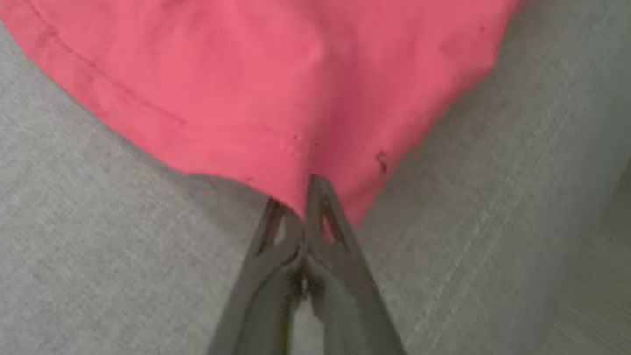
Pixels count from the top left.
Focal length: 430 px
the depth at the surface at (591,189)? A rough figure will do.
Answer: around 7 inches
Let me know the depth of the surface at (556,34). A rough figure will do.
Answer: around 8 inches
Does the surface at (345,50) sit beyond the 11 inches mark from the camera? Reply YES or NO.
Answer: NO
